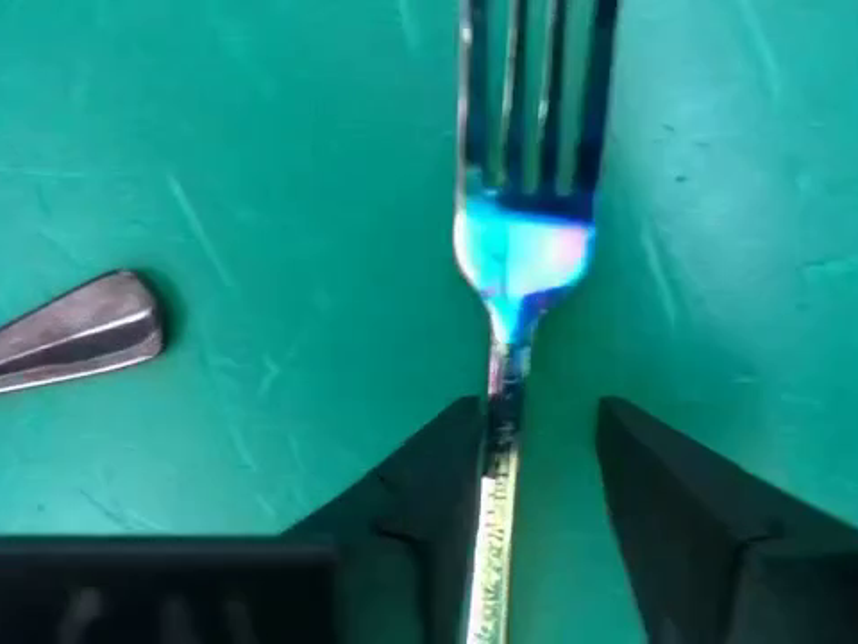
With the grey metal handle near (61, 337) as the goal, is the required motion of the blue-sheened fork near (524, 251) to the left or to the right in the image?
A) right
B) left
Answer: B
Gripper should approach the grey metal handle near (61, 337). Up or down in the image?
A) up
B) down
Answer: A
